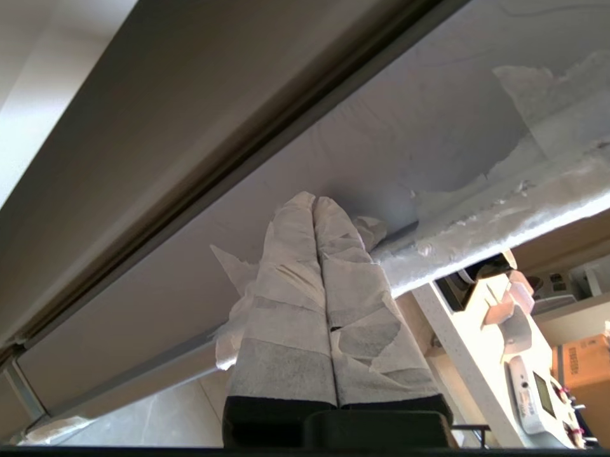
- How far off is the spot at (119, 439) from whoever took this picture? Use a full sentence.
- The camera is separated from the spot at (119, 439) by 1.019 meters.
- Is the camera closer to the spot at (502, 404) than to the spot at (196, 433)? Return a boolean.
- true
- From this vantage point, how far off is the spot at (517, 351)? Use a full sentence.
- The spot at (517, 351) lies at roughly 0.854 meters from the camera.
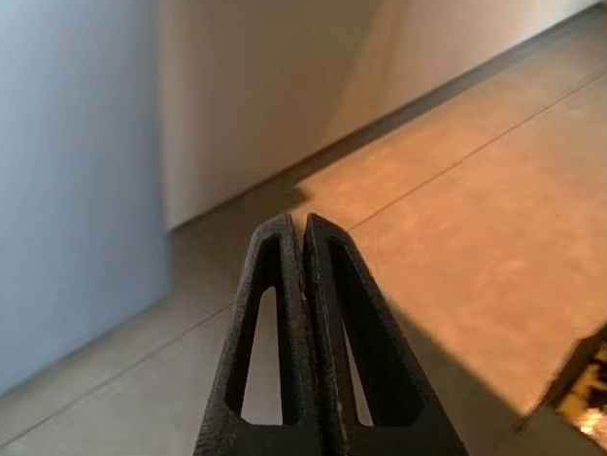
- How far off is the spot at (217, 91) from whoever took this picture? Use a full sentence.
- The camera is separated from the spot at (217, 91) by 1.043 meters.
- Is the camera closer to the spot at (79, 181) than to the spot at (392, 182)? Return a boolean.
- true
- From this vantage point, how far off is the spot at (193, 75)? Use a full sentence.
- The spot at (193, 75) lies at roughly 0.983 meters from the camera.
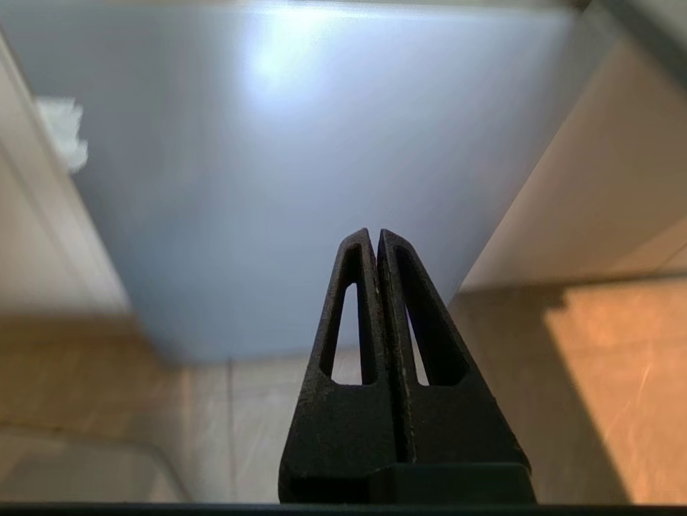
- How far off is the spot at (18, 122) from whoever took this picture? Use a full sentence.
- The camera is separated from the spot at (18, 122) by 0.545 meters.
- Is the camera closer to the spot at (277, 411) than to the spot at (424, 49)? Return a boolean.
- false
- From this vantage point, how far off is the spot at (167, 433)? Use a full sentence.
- The spot at (167, 433) lies at roughly 0.927 meters from the camera.
